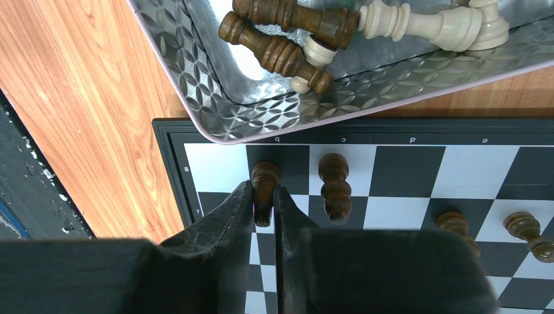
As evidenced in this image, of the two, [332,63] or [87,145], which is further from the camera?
[87,145]

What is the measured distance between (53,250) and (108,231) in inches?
9.81

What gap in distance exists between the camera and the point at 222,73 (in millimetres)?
153

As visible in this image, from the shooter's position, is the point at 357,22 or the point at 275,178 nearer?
the point at 357,22

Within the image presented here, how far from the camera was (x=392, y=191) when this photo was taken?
16.4 cm

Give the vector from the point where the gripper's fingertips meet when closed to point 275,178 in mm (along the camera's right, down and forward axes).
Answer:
(7, -5, 9)

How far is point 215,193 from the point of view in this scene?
0.589 ft

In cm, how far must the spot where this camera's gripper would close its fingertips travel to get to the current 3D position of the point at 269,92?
5.3

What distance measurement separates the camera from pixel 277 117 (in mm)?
133

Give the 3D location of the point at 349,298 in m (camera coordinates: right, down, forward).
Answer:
(0.008, 0.015, 0.029)

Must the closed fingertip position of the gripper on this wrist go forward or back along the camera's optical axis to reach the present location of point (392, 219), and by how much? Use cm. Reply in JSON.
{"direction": "forward", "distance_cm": 2.7}

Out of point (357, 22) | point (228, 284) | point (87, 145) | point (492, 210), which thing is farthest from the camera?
point (87, 145)

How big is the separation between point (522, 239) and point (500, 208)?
0.019m

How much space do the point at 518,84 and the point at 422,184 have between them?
7.0 centimetres

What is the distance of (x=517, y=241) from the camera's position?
6.93 inches

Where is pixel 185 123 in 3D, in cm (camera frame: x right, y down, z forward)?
(-4.8, -1.7, 15.2)

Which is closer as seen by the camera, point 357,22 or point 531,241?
point 357,22

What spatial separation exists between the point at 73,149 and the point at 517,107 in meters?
0.280

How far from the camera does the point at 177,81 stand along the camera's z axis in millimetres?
113

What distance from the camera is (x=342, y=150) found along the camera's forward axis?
0.153 meters

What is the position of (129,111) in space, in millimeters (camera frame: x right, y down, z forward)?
(-92, -28, 177)

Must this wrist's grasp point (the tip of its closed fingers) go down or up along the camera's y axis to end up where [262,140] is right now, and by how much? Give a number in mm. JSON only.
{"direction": "up", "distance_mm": 26}

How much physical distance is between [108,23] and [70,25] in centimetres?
2.3

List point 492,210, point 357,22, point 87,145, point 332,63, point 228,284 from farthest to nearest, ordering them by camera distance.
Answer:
1. point 87,145
2. point 492,210
3. point 332,63
4. point 357,22
5. point 228,284

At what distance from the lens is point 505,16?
0.411 ft

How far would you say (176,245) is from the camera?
0.072 meters

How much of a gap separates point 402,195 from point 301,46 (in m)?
0.103
